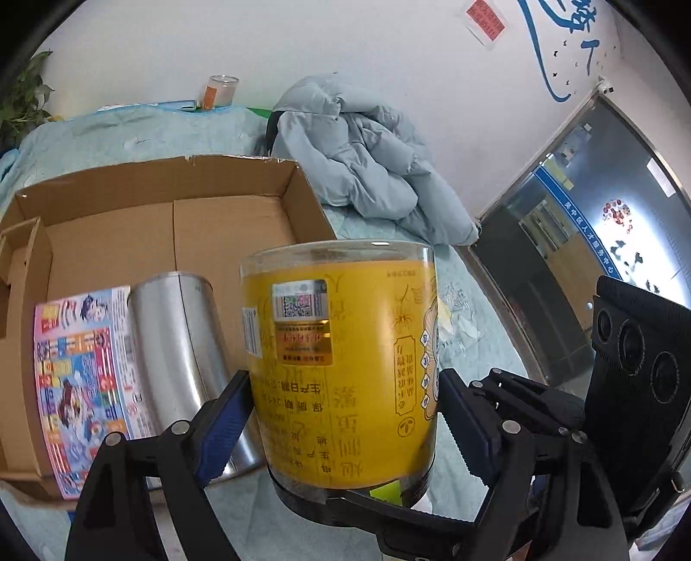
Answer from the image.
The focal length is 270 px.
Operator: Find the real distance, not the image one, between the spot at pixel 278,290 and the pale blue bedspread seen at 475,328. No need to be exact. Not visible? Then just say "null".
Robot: 55 centimeters
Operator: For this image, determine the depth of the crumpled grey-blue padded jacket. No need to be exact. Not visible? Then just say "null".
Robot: 46 centimeters
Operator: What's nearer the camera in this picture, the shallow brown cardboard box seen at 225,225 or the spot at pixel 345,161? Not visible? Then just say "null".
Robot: the shallow brown cardboard box seen at 225,225
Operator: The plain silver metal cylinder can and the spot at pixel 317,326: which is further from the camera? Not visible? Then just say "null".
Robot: the plain silver metal cylinder can
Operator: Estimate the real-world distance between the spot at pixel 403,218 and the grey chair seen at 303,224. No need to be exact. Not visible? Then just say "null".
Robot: null
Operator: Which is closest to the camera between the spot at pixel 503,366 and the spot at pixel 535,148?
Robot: the spot at pixel 503,366
